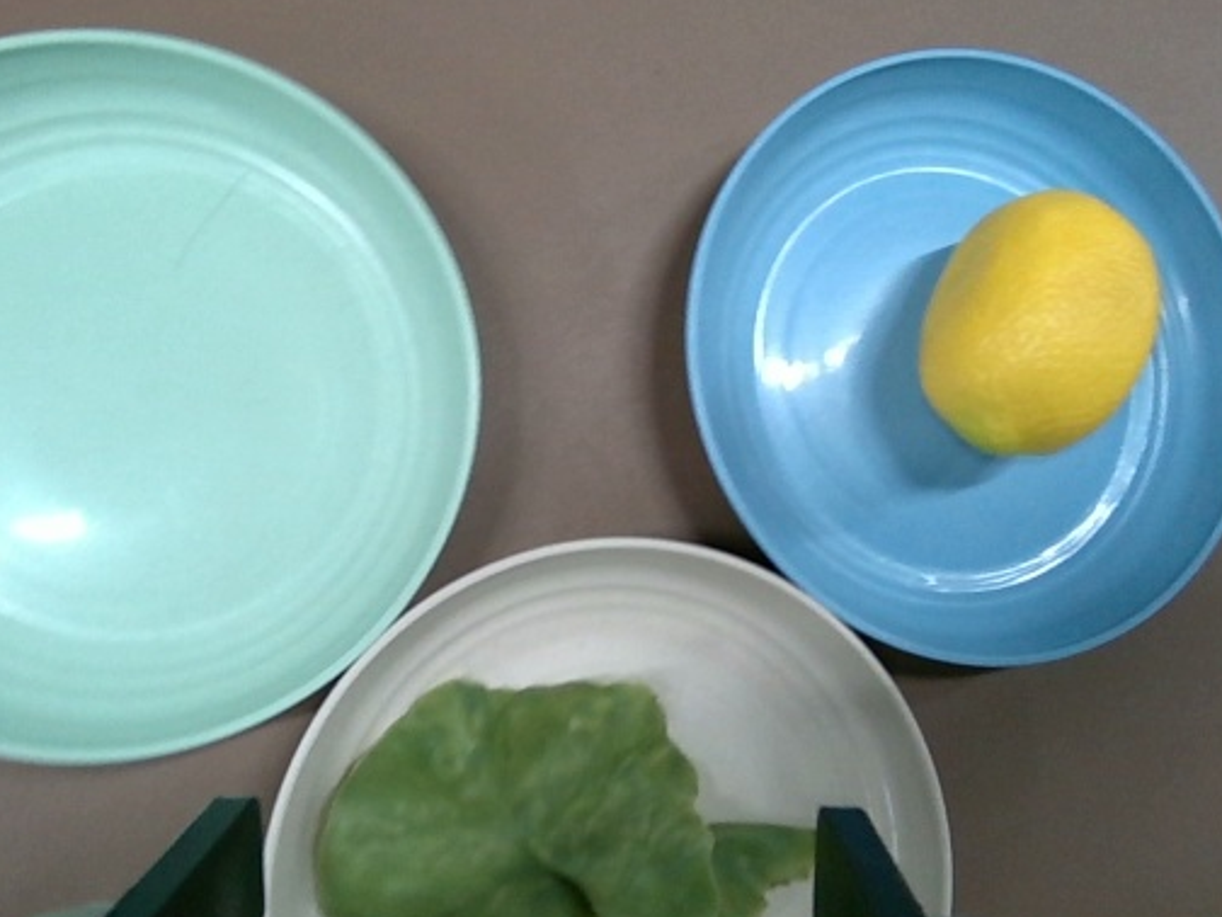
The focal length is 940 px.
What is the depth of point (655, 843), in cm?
26.5
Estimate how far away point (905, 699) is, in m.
0.305
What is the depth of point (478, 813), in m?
0.258
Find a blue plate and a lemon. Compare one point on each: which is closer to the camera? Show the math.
Blue plate: pixel (961, 556), depth: about 30.6 cm
Lemon: pixel (1046, 302), depth: about 25.7 cm
Depths: 25.7 < 30.6
Closer to the camera: lemon
